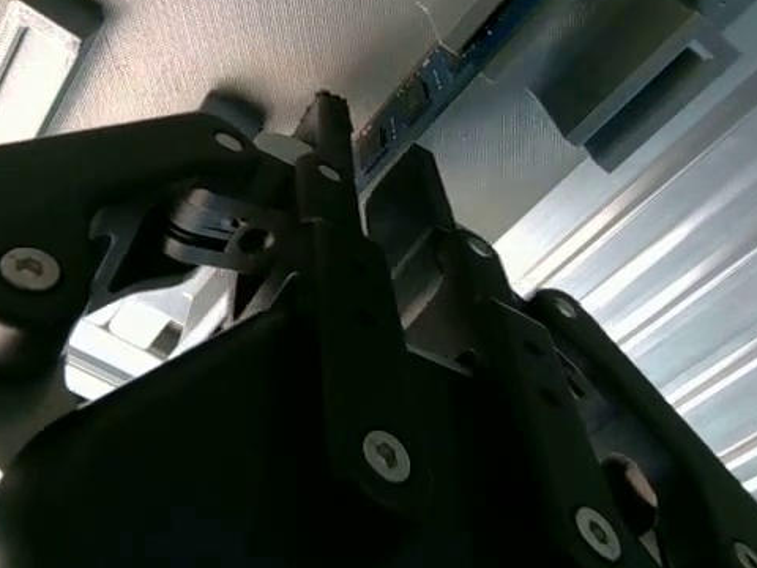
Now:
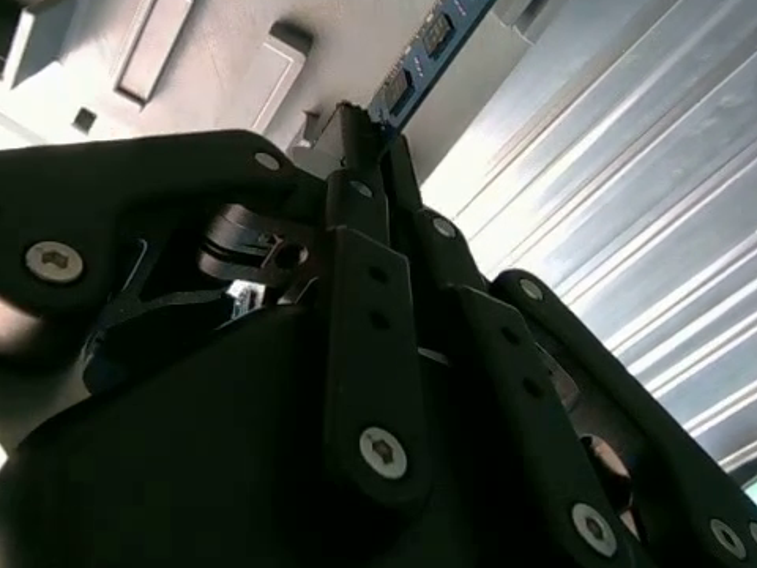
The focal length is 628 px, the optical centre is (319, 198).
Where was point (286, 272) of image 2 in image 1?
moved
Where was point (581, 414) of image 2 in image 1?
on the gripper
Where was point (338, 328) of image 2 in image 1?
on the gripper
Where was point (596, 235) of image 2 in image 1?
[662, 366]
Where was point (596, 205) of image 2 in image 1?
[665, 331]
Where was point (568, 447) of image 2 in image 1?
on the gripper
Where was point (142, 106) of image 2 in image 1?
hidden
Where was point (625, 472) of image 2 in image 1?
on the gripper
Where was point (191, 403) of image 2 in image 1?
on the gripper
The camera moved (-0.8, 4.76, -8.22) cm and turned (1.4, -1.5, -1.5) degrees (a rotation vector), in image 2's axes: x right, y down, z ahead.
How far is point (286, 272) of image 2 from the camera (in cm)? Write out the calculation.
Match in image 1: it moved, so can't triangulate
Estimated depth ≈ 11.7 cm
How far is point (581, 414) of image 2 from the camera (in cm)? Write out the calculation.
Match in image 1: it moves with the camera, so can't triangulate
Estimated depth ≈ 10.6 cm
